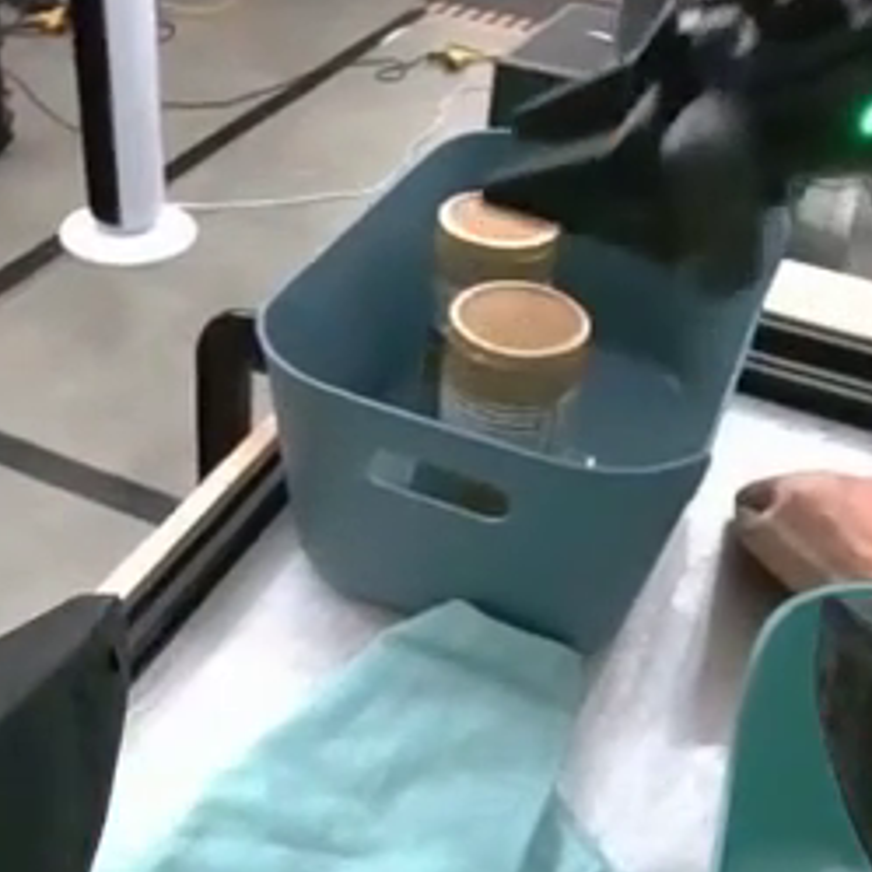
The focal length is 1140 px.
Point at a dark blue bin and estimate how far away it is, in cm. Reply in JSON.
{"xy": [548, 551], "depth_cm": 44.1}
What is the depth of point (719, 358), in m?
0.57
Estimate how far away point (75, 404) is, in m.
2.05
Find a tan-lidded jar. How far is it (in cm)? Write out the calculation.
Position in the image: (516, 362)
Opposite edges: (448, 340), (578, 380)
Span in pixels = sqrt((578 - 448)^2 + (380 - 340)^2) = 136 px
True span: about 6.0 cm
Distance = focal length * true span / span in pixels = 1140 * 6.0 / 136 = 50.3 cm
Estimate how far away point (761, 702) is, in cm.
35.0
